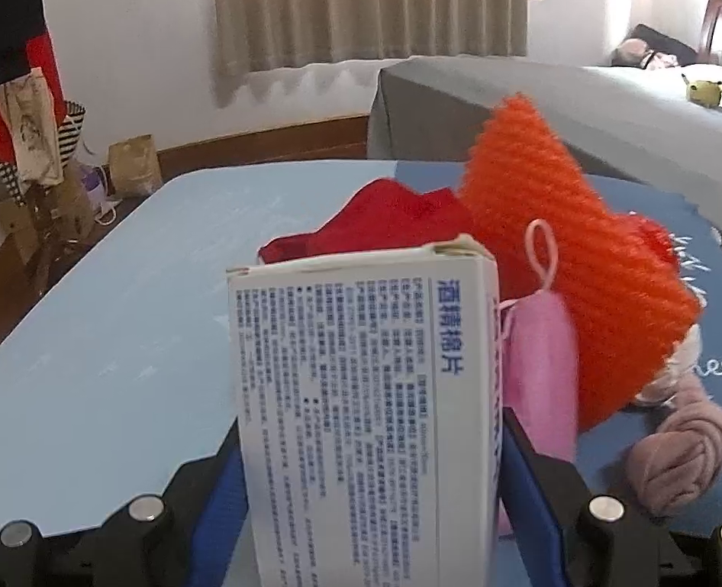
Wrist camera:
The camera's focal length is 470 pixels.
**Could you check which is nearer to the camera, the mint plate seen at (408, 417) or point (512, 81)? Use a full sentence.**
I don't see the mint plate anywhere in the frame.

**How far is the white printed box seen at (366, 452) from point (296, 530)? Use a full sentence.**
The white printed box seen at (366, 452) and point (296, 530) sit about 2.7 cm from each other.

